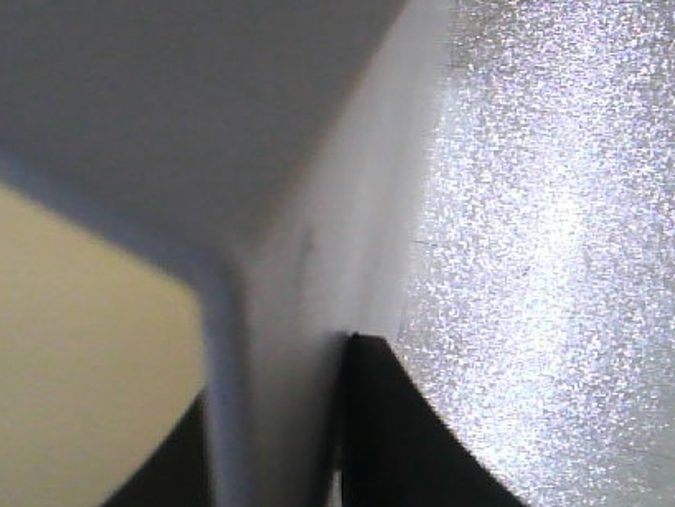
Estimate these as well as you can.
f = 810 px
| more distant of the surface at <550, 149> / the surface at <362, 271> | the surface at <550, 149> |
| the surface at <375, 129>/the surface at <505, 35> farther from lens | the surface at <505, 35> |
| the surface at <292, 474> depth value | 8 centimetres |
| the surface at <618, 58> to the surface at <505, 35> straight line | 7 centimetres |
